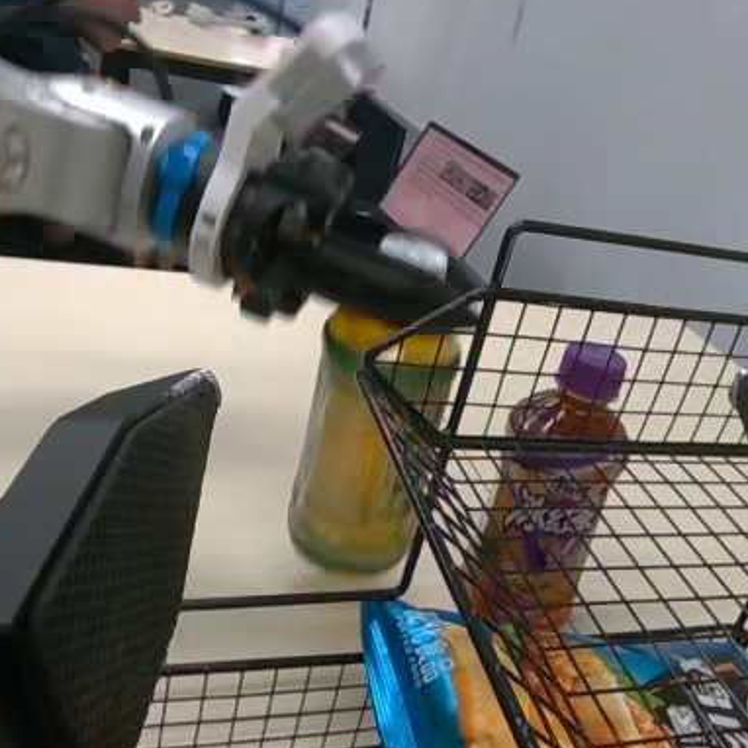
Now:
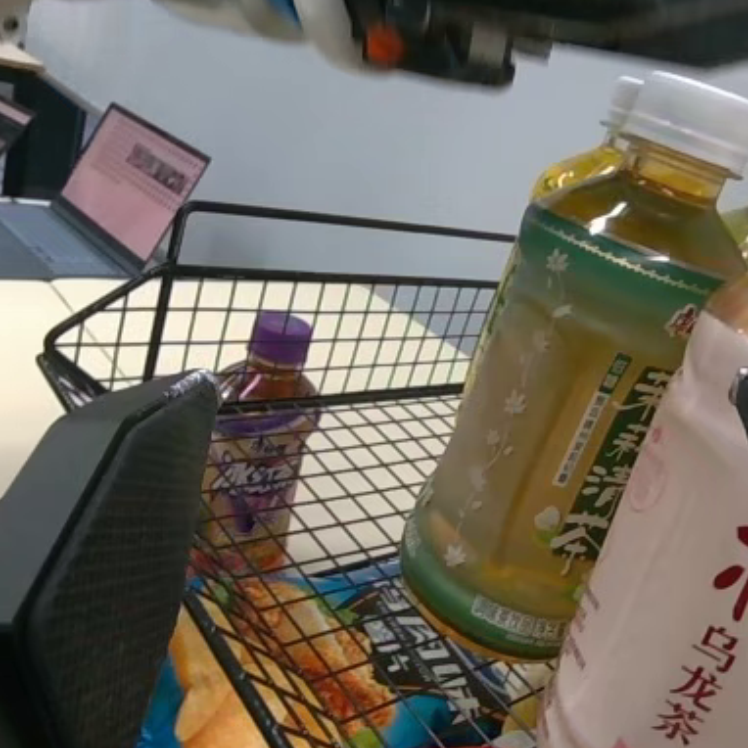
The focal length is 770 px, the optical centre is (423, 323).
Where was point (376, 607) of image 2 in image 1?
[685, 696]
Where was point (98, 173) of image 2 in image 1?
[413, 187]
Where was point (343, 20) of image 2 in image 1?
moved
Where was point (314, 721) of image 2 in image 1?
out of view
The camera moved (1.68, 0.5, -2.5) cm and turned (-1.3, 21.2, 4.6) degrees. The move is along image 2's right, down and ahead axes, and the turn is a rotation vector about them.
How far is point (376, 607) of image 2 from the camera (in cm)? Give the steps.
Same point in image 1: (685, 696)
Lens distortion: small
With the camera's turn undone = (685, 696) rotated by (1.3, -21.2, -4.6) degrees = (416, 644)
Disparity in x = 416 - 376 = 40 px
Pixels from centre = 416 - 423 = -7 px
Depth = (focal length * move right - pixels from centre * move ahead) / disparity = (770 * 1.68 - (-7) * (-2.5)) / 40 = (1293.6 - 17.5) / 40 = 1276.1 / 40 = 31.9 cm
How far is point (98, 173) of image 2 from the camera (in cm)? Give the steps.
Same point in image 1: (413, 187)
Lens distortion: small
With the camera's turn undone = (413, 187) rotated by (1.3, -21.2, -4.6) degrees = (99, 170)
Disparity in y = 170 - 173 = -3 px, too small to triangulate
Depth ≈ 123.0 cm
